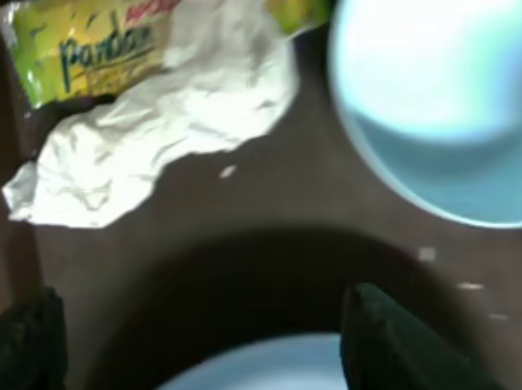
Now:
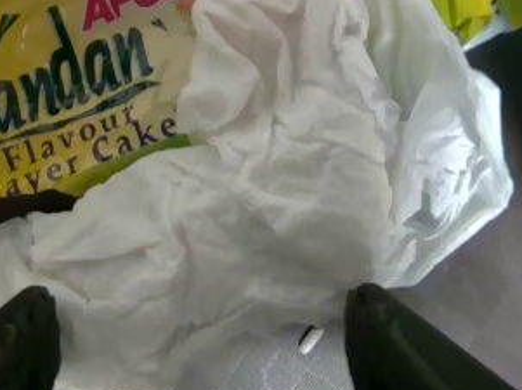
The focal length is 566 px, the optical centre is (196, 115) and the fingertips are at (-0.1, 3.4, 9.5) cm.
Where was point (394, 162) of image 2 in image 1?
[254, 79]
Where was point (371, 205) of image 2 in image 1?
[241, 97]
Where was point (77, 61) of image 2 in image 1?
[121, 37]
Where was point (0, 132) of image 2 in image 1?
[84, 67]
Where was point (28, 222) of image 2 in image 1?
[94, 108]
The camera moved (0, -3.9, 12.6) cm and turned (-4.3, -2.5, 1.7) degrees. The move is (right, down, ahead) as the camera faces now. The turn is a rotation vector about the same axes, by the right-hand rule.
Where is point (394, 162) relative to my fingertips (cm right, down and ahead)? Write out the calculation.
Match in image 1: (254, 79)
Lens distortion: small
Without the rotation = (254, 79) rotated by (4.3, 2.5, -1.7) degrees = (278, 34)
Disparity in y = 34 - 162 = -128 px
Pixels from centre = 34 - 115 = -81 px
Depth = (focal length * move down - pixels from centre * move ahead) / disparity = (566 * (-3.9) - (-81) * 12.6) / (-128) = (-2207.4 - (-1020.6)) / (-128) = -1186.8 / (-128) = 9.3 cm
Right of the camera = (x - centre x) * depth / focal length = (394 - 196) * 9.3 / 566 = 3.3 cm
Down from the camera = (y - centre y) * depth / focal length = (162 - 115) * 9.3 / 566 = 0.8 cm
From the fingertips = (right, down, depth) - fingertips = (3.3, 0.8, 9.3) - (-0.1, 3.4, 9.5) = (3.4, -2.6, -0.2) cm
Between the fingers? no
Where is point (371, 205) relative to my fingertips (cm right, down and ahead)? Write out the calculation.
Match in image 1: (241, 97)
Lens distortion: small
Without the rotation = (241, 97) rotated by (4.3, 2.5, -1.7) degrees = (265, 52)
Disparity in y = 52 - 205 = -153 px
Pixels from centre = 52 - 115 = -63 px
Depth = (focal length * move down - pixels from centre * move ahead) / disparity = (566 * (-3.9) - (-63) * 12.6) / (-153) = (-2207.4 - (-793.8)) / (-153) = -1413.6 / (-153) = 9.2 cm
Right of the camera = (x - centre x) * depth / focal length = (371 - 196) * 9.2 / 566 = 2.8 cm
Down from the camera = (y - centre y) * depth / focal length = (205 - 115) * 9.2 / 566 = 1.5 cm
From the fingertips = (right, down, depth) - fingertips = (2.8, 1.5, 9.2) - (-0.1, 3.4, 9.5) = (2.9, -1.9, -0.3) cm
Between the fingers? no
